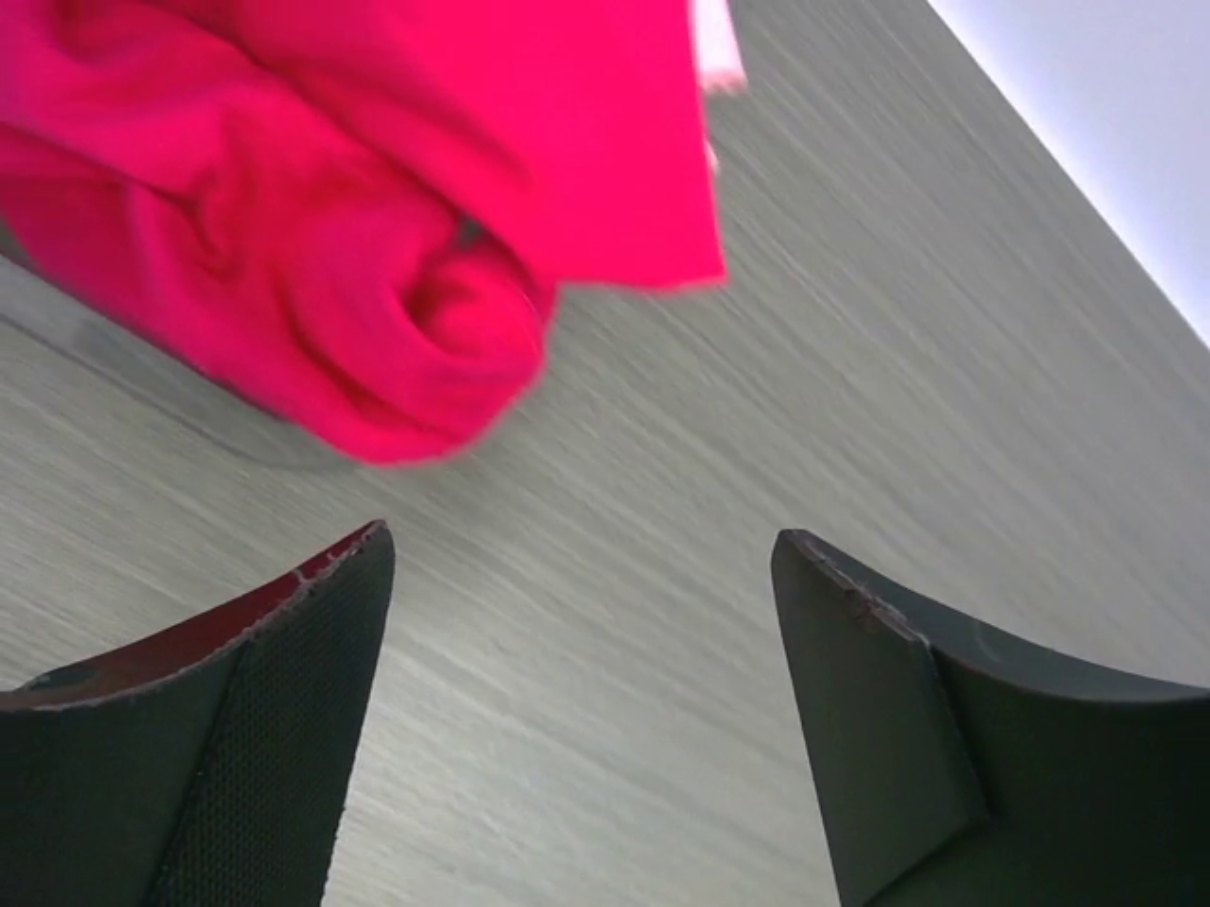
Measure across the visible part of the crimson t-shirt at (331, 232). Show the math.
True span ≈ 21.7 cm
Endpoints: (12, 232), (717, 232)
Apparent span = 717 - 12 = 705 px
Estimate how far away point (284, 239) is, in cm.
22.2
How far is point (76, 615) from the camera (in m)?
0.255
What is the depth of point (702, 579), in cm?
35.9
